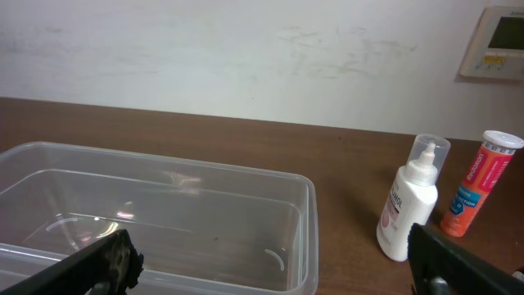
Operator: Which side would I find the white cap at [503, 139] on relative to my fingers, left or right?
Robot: Pretty sure it's right.
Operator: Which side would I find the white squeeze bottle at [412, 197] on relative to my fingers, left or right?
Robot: Pretty sure it's right.
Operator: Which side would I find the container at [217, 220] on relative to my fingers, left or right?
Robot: Pretty sure it's left.
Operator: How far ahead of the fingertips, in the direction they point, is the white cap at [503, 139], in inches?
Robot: I'd say 7.3 inches.
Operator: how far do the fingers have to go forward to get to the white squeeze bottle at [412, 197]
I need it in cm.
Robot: Something like 14.6 centimeters.
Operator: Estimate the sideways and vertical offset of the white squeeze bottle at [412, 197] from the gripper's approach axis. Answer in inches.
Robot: It's 5.9 inches to the right and 3.3 inches down.
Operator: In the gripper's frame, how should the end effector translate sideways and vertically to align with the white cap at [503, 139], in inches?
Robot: The alignment correction needed for the white cap at [503, 139] in the gripper frame is 10.0 inches to the right and 1.5 inches down.
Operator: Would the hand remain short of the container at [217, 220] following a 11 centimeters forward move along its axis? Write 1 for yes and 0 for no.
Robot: 1
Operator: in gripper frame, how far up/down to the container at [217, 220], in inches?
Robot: In the end effector's frame, the vertical correction needed to align with the container at [217, 220] is 5.2 inches down.
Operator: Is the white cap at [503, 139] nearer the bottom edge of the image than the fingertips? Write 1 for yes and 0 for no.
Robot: 0.
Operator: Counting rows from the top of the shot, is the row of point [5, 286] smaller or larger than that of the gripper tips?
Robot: The row number is larger for point [5, 286].
